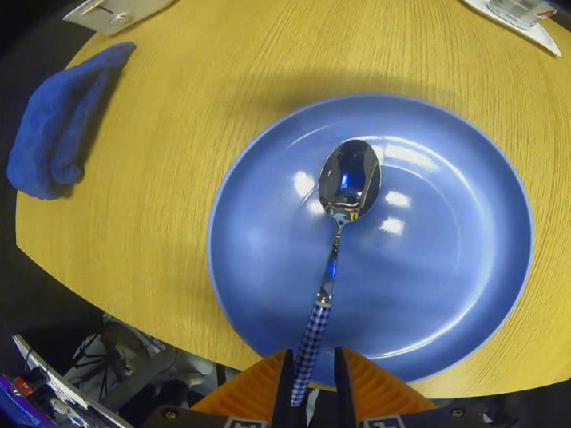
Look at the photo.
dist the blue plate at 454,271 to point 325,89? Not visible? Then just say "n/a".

Approximately 6.8 inches

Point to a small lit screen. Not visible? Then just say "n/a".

n/a

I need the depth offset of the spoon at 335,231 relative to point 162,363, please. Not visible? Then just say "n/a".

Approximately -31.4 inches

